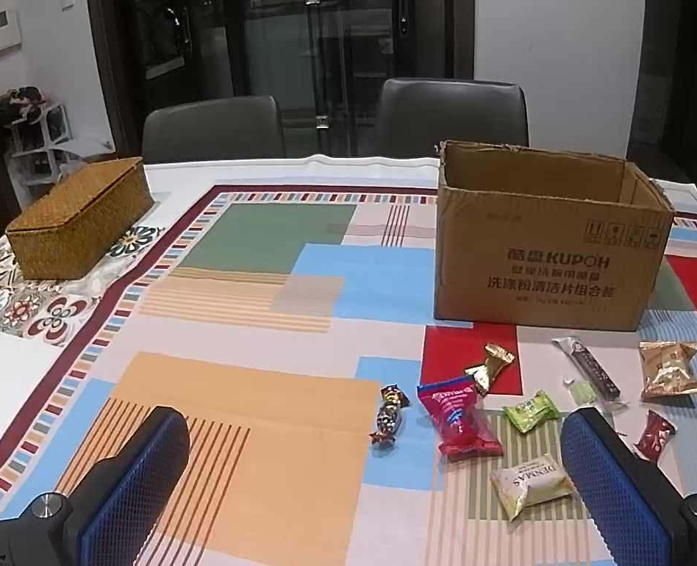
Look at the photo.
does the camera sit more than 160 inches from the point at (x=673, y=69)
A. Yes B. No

B.

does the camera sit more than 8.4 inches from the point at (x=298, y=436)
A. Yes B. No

A.

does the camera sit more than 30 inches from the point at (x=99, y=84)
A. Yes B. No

A.

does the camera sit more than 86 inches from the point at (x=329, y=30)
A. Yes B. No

B.

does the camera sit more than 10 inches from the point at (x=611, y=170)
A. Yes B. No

A.

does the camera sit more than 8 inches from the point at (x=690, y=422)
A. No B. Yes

B.

